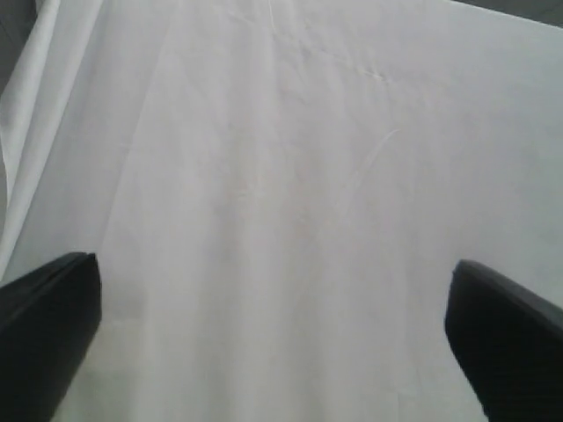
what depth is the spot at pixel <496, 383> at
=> 99 millimetres
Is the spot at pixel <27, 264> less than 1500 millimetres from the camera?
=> yes
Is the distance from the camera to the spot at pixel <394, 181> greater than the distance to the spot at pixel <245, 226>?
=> yes
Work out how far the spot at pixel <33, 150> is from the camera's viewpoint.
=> 697 millimetres
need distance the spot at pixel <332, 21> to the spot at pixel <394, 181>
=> 369 millimetres
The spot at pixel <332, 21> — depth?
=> 931 millimetres
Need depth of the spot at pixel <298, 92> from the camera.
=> 869 millimetres
